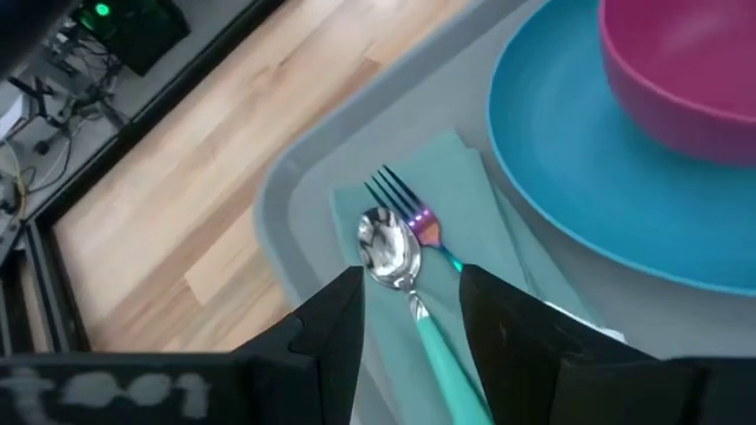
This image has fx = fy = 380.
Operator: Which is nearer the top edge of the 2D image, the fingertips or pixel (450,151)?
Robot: pixel (450,151)
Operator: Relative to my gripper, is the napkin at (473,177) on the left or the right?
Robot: right
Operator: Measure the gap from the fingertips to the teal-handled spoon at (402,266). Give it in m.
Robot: 0.144 m
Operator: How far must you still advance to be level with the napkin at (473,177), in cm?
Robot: 16.8 cm
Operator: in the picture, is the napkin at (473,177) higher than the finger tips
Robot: yes
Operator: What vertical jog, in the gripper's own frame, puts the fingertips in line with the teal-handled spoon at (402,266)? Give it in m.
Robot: 0.062 m down
